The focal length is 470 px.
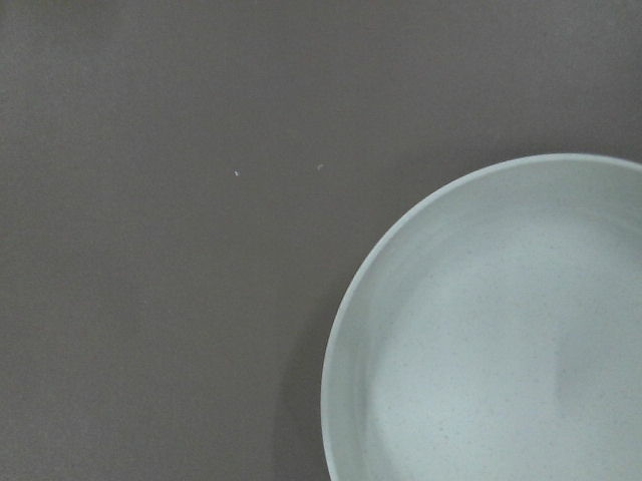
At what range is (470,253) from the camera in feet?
0.655

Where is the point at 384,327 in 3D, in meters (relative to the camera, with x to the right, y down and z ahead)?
(0.026, 0.035, 0.194)

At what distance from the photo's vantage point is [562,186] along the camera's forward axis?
0.192 m

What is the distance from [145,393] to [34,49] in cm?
17.3

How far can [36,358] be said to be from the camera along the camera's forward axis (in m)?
0.207

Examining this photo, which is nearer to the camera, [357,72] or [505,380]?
[505,380]

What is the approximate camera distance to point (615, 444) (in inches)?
7.44

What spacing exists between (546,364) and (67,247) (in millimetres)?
216

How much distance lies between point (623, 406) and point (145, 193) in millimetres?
225

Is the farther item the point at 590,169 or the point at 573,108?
the point at 573,108

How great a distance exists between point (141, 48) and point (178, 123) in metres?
0.042

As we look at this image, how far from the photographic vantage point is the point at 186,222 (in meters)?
0.214

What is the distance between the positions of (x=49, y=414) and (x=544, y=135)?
25.6cm

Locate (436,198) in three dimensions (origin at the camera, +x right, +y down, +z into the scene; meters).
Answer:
(0.046, -0.018, 0.185)

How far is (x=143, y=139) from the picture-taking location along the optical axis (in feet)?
0.717

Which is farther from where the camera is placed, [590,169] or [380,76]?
[380,76]

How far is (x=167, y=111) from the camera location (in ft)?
0.722

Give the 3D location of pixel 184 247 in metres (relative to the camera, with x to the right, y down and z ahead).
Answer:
(-0.062, 0.002, 0.212)

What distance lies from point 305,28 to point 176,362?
0.167 metres

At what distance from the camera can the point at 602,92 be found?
0.220 meters

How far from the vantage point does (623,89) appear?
220 mm
